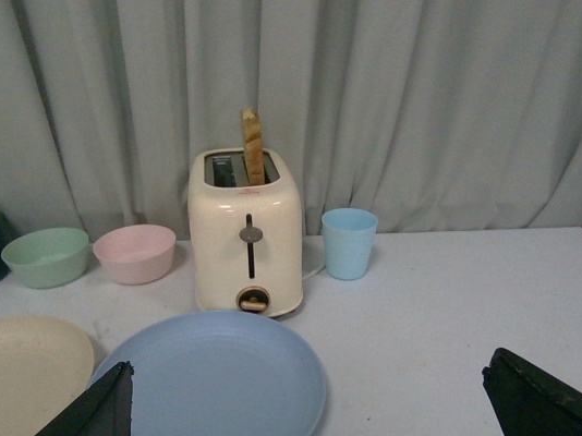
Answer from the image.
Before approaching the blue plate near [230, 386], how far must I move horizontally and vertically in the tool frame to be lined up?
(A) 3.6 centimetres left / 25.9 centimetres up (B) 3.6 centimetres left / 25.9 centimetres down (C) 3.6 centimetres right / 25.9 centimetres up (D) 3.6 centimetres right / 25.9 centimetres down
B
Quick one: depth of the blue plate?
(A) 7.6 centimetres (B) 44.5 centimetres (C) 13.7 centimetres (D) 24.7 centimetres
B
